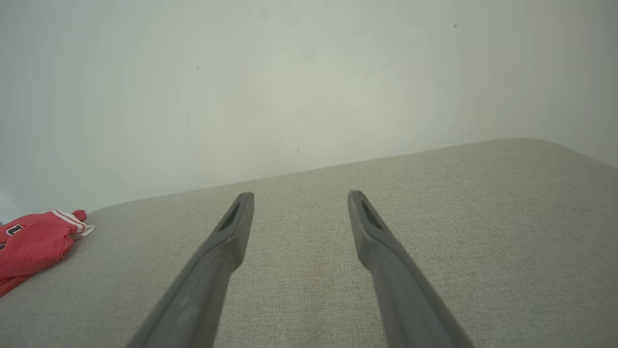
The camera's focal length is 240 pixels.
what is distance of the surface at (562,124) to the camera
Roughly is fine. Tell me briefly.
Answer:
54 cm.
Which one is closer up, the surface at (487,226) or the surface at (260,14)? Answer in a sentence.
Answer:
The surface at (487,226) is in front.
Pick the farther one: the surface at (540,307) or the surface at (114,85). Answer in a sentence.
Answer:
I'd go with the surface at (114,85).
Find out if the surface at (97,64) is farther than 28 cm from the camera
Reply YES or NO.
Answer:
YES
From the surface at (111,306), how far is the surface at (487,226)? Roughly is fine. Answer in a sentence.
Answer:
They're about 43 cm apart.
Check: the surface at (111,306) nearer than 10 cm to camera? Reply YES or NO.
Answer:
NO
